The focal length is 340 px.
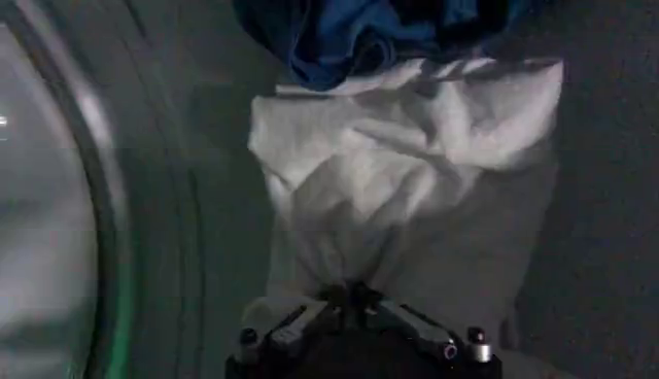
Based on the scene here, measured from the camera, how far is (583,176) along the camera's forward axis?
0.160 m

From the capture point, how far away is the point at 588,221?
0.160 m

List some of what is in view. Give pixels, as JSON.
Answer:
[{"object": "clothes", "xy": [401, 154]}]

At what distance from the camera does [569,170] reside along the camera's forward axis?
160 millimetres

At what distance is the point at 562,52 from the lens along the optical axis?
0.525ft

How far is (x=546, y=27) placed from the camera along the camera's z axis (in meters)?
0.161

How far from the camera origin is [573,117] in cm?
16.0

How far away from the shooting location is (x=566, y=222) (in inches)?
6.36

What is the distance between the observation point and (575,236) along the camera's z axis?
162 millimetres
